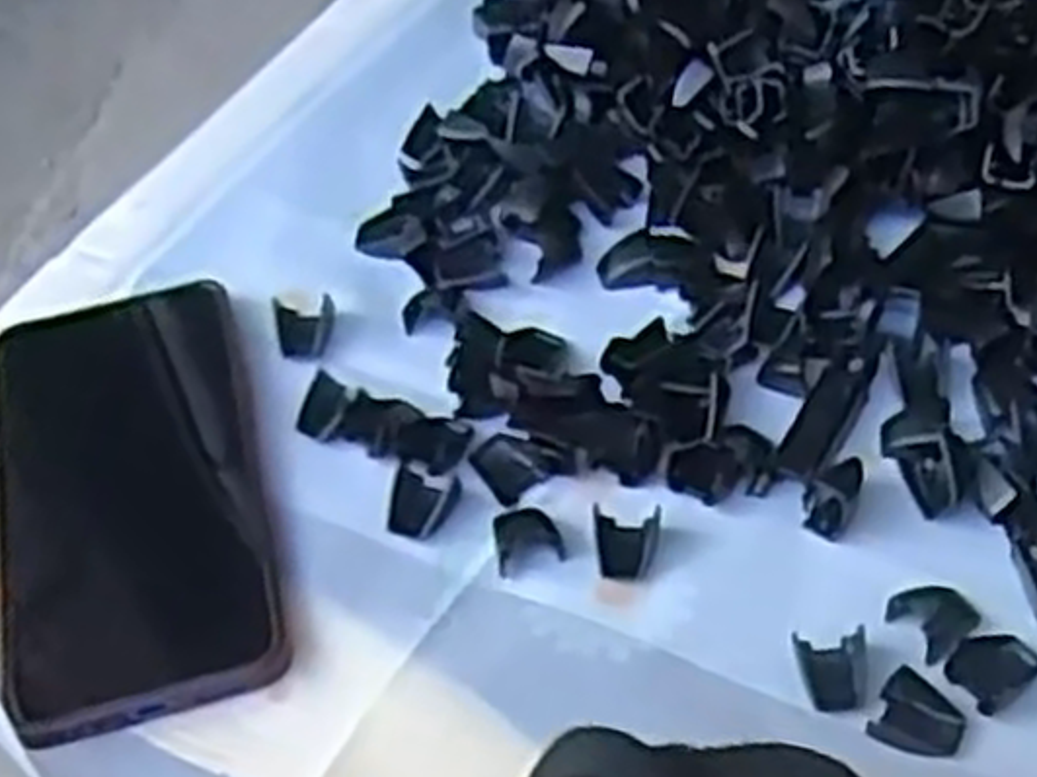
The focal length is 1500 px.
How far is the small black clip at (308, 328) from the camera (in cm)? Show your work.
Endpoints: (322, 297), (321, 356)
Actual size ≈ 2.0 cm
Size in the image = √((322 - 321)² + (356 - 297)²) = 59 px
Distance = focal length · actual size / size in the image = 1500 · 2.0 / 59 = 50.8 cm
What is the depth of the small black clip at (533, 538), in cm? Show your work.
Endpoints: (496, 558), (563, 537)
Actual size ≈ 2.0 cm
Size in the image = √((563 - 496)² + (558 - 537)²) = 70 px
Distance = focal length · actual size / size in the image = 1500 · 2.0 / 70 = 42.9 cm
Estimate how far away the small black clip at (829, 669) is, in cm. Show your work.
Endpoints: (858, 626), (857, 708)
Actual size ≈ 2.2 cm
Size in the image = √((858 - 857)² + (708 - 626)²) = 82 px
Distance = focal length · actual size / size in the image = 1500 · 2.2 / 82 = 40.2 cm
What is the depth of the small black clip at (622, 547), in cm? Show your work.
Endpoints: (602, 511), (603, 577)
Actual size ≈ 1.9 cm
Size in the image = √((603 - 602)² + (577 - 511)²) = 66 px
Distance = focal length · actual size / size in the image = 1500 · 1.9 / 66 = 43.2 cm
